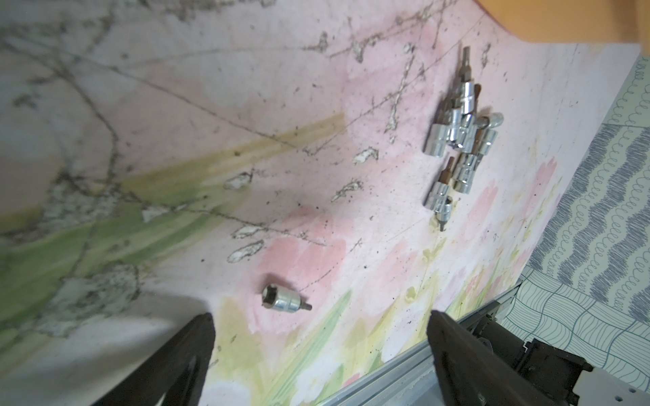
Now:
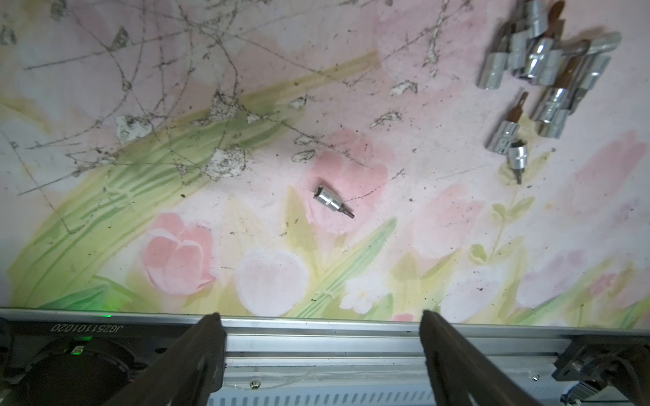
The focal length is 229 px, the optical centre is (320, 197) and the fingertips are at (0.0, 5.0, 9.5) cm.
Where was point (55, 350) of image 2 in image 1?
out of view
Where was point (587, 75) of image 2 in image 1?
[484, 143]
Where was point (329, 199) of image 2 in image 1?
[287, 300]
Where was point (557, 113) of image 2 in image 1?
[469, 174]
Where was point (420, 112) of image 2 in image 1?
[379, 179]
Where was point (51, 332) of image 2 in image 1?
out of view
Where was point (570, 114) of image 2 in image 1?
[473, 173]
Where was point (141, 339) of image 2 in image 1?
out of view
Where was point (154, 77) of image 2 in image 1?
out of view
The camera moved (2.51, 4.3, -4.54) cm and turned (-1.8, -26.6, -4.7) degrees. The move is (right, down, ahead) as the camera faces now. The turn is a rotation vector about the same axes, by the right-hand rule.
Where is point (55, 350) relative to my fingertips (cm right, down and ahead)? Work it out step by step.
Same point in image 1: out of view, so can't triangulate
Estimated depth ≈ 16.8 cm
Right of the camera ≈ -19.6 cm
Down from the camera ≈ 10.6 cm
Offset = (right, down, depth) - fingertips = (-19.6, 10.6, 16.8) - (0.0, 5.0, 9.5) = (-19.6, 5.6, 7.3) cm
Between the fingers? no
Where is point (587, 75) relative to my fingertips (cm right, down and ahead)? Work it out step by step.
Same point in image 1: (484, 143)
Lens distortion: small
Corrected for the turn = (484, 143) rotated by (1.8, 26.6, 4.7) degrees = (769, 122)
Parallax in x = 769 - 587 = 182 px
Pixels from centre = 769 - 320 = 449 px
Depth = (focal length · move right - pixels from centre · move ahead) / parallax = (229 · 2.51 - 449 · (-4.54)) / 182 = (574.79 - (-2038.46)) / 182 = 2613.25 / 182 = 14.4 cm
Right of the camera ≈ 16.9 cm
Down from the camera ≈ -7.2 cm
Offset = (right, down, depth) - fingertips = (16.9, -7.2, 14.4) - (0.0, 5.0, 9.5) = (16.9, -12.2, 4.9) cm
Between the fingers? no
